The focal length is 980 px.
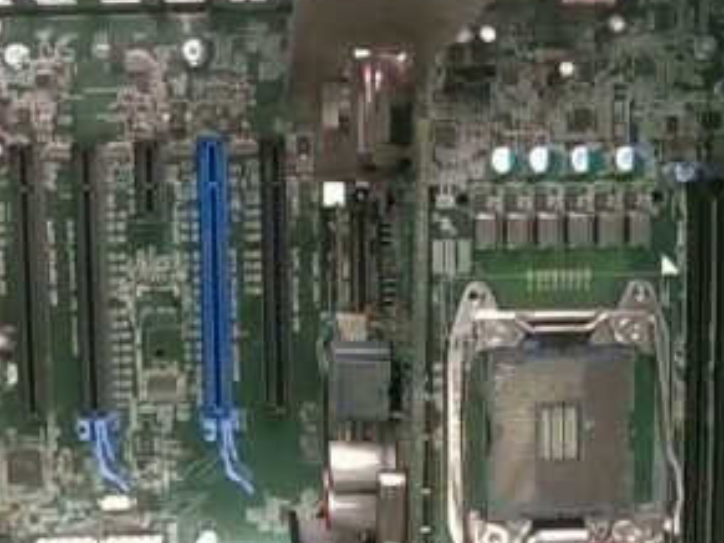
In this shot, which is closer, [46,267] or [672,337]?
[46,267]

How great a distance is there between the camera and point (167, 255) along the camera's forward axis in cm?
32.5

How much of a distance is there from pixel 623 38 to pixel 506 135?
51 millimetres

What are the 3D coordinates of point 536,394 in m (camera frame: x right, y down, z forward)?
(0.059, 0.042, 0.336)

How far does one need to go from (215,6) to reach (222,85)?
0.025m

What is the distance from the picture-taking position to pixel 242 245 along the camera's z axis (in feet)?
1.071

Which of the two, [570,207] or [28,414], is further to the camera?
[570,207]

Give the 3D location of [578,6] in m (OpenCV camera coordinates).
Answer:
(0.066, -0.081, 0.311)

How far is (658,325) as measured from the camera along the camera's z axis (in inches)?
13.36

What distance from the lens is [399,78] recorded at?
0.131 m

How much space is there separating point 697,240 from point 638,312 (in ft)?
0.101

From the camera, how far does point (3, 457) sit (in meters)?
0.321

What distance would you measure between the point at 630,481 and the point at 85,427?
18.5 cm

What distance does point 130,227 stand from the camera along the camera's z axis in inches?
12.73

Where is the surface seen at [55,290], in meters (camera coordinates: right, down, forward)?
(-0.102, 0.006, 0.321)

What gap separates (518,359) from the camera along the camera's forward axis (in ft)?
1.098

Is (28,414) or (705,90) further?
(705,90)

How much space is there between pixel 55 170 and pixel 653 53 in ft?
0.666

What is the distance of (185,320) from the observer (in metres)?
0.325

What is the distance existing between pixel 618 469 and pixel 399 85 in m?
0.242

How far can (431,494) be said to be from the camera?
334 mm
